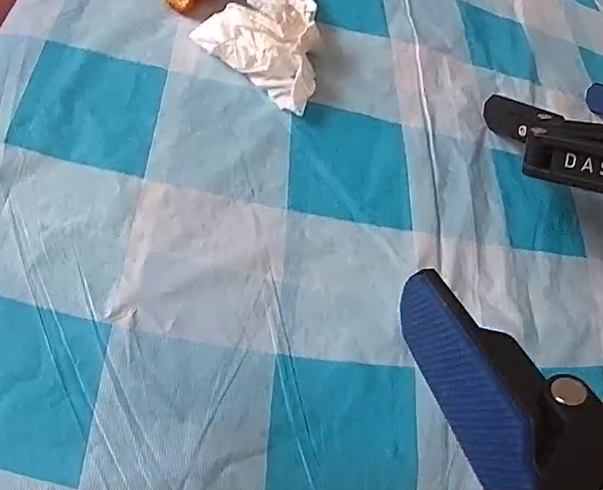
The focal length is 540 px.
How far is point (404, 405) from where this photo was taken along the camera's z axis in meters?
0.188

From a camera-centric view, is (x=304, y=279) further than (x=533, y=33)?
No

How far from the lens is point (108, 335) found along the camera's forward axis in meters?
0.162

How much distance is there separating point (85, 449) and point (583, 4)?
44.3cm

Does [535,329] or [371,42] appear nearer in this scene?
[535,329]

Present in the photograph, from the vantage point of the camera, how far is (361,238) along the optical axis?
211 mm

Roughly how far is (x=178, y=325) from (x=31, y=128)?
9.2cm

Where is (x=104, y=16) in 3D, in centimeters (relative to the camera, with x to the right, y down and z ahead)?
(-8.6, -10.1, 21.2)

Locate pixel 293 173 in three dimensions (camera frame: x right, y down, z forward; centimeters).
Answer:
(-0.3, -2.8, 21.2)

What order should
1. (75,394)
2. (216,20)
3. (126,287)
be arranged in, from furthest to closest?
(216,20) > (126,287) > (75,394)

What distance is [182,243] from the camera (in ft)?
0.604

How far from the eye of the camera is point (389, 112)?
24.4cm

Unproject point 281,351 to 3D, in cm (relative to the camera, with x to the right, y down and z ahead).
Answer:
(-0.6, 3.6, 18.2)

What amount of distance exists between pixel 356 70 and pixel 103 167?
0.428 feet

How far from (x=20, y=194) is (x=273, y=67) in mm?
116

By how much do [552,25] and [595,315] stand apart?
0.693ft

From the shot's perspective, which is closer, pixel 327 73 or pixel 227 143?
pixel 227 143

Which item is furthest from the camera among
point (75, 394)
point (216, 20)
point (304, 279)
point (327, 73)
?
point (327, 73)

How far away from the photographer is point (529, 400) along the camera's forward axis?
0.082 metres

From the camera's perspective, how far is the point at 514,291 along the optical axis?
226 mm

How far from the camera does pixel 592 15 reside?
1.196 feet

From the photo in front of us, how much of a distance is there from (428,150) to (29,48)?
18.3 cm

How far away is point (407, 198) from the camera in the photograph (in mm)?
227
